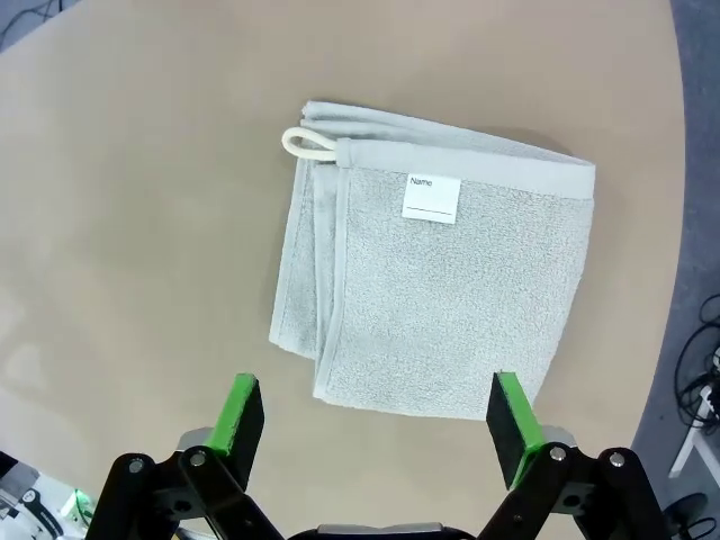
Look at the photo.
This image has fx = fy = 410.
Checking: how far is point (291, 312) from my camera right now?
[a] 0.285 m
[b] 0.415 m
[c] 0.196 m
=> [a]
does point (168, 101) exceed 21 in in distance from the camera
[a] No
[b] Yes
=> [a]
